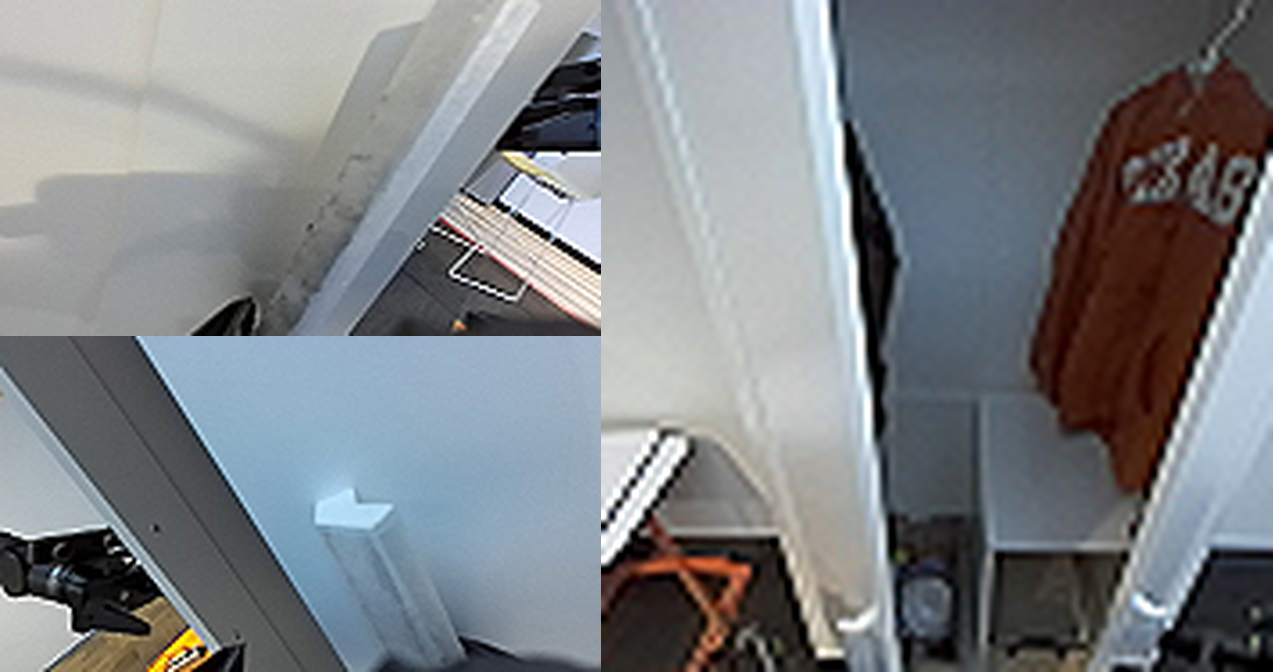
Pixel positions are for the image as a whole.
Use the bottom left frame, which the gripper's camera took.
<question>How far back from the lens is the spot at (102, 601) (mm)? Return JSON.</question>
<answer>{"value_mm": 321}</answer>
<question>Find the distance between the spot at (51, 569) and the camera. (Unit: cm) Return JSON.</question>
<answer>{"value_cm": 33.1}</answer>
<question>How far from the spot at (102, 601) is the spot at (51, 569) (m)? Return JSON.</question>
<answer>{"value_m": 0.068}</answer>
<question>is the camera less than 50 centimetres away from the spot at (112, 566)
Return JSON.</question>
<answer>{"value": true}</answer>
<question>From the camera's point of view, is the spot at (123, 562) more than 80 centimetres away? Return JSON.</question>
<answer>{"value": false}</answer>
